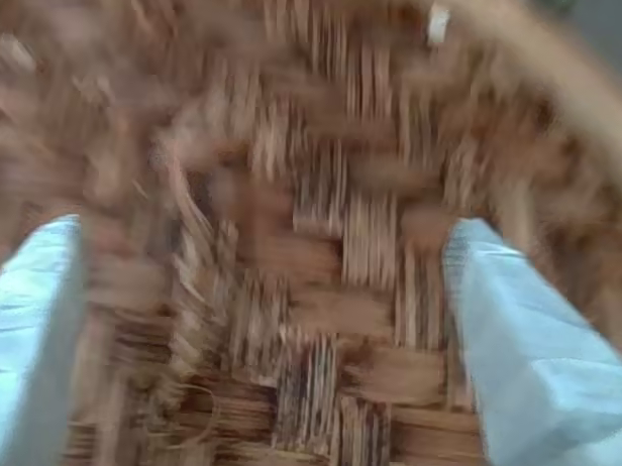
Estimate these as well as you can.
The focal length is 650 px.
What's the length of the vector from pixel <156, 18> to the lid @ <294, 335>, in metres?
0.105 metres.

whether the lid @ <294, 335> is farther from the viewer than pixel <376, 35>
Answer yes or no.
No.

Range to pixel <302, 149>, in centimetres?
18.2 centimetres.

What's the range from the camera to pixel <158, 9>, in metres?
0.194 metres.

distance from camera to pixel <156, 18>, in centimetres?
19.3 centimetres.

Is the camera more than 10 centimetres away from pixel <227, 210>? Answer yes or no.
Yes.

